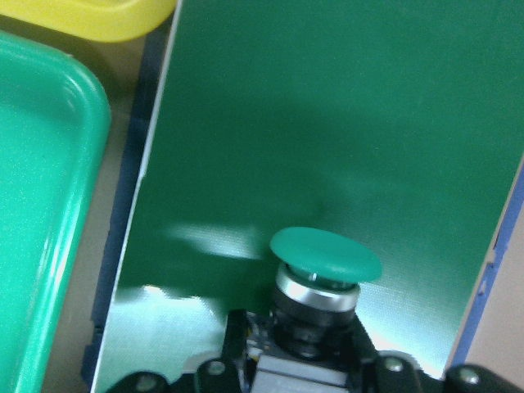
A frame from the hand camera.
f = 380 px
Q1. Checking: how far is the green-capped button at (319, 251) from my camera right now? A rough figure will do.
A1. 13 cm

